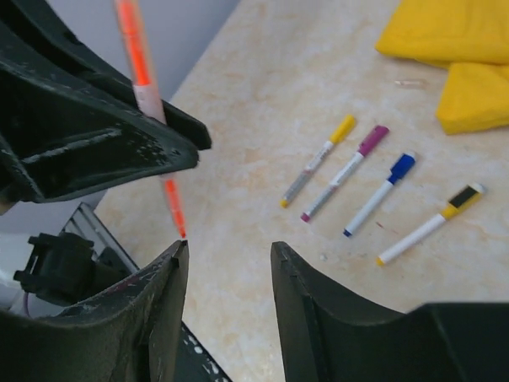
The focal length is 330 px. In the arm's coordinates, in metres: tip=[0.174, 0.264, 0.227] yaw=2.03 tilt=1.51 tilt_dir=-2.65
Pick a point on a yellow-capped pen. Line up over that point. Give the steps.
Yellow-capped pen: at (472, 193)
Where the gripper would land: (368, 343)
Offset right in the picture: about 0.122 m
Offset up in the picture: about 0.104 m
Picture right, in the arm's axes = (cos(yaw), sin(yaw)) = (cos(2.03), sin(2.03)) = (-0.443, 0.896)
Picture up, in the arm's axes = (-sin(yaw), cos(yaw)) = (-0.896, -0.443)
Move = offset right * picture right + offset up * picture up = 0.122 * (-0.443, 0.896) + 0.104 * (-0.896, -0.443) = (-0.147, 0.063) m
Goal = tip + move = (0.174, 0.264) + (-0.147, 0.063) = (0.027, 0.327) m
Length of the move = sqrt((-0.147)^2 + 0.063^2) = 0.160 m
Lined up before moving (within 0.02 m)? 0.160 >= 0.02, so no
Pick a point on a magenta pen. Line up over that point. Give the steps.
Magenta pen: at (380, 131)
Where the gripper would land: (368, 343)
Offset right in the picture: about 0.071 m
Offset up in the picture: about 0.213 m
Picture right, in the arm's axes = (cos(yaw), sin(yaw)) = (cos(2.03), sin(2.03)) = (-0.443, 0.896)
Picture up, in the arm's axes = (-sin(yaw), cos(yaw)) = (-0.896, -0.443)
Move = offset right * picture right + offset up * picture up = 0.071 * (-0.443, 0.896) + 0.213 * (-0.896, -0.443) = (-0.222, -0.031) m
Goal = tip + move = (0.174, 0.264) + (-0.222, -0.031) = (-0.048, 0.233) m
Length of the move = sqrt((-0.222)^2 + (-0.031)^2) = 0.224 m
Lined up before moving (within 0.02 m)? 0.224 >= 0.02, so no
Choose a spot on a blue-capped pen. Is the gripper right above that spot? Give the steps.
Blue-capped pen: at (404, 164)
Where the gripper would land: (368, 343)
Offset right in the picture: about 0.080 m
Offset up in the picture: about 0.158 m
Picture right, in the arm's axes = (cos(yaw), sin(yaw)) = (cos(2.03), sin(2.03)) = (-0.443, 0.896)
Picture up, in the arm's axes = (-sin(yaw), cos(yaw)) = (-0.896, -0.443)
Move = offset right * picture right + offset up * picture up = 0.080 * (-0.443, 0.896) + 0.158 * (-0.896, -0.443) = (-0.177, 0.002) m
Goal = tip + move = (0.174, 0.264) + (-0.177, 0.002) = (-0.003, 0.266) m
Length of the move = sqrt((-0.177)^2 + 0.002^2) = 0.177 m
Lined up (within 0.02 m)? 0.177 >= 0.02, so no
